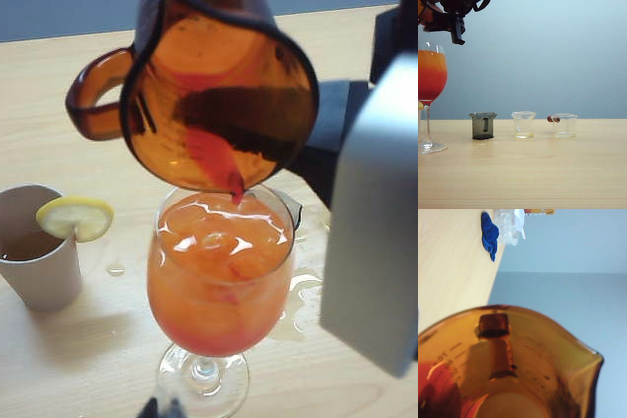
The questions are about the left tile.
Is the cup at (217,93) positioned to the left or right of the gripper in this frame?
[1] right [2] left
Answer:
[1] right
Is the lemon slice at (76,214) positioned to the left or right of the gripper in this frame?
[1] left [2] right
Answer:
[1] left
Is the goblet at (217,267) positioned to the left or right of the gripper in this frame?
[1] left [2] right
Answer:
[2] right
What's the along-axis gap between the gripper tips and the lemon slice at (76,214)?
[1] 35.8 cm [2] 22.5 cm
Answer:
[2] 22.5 cm
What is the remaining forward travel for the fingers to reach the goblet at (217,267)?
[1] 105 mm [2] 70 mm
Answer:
[1] 105 mm
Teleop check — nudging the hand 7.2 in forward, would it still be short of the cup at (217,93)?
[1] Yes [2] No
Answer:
[2] No
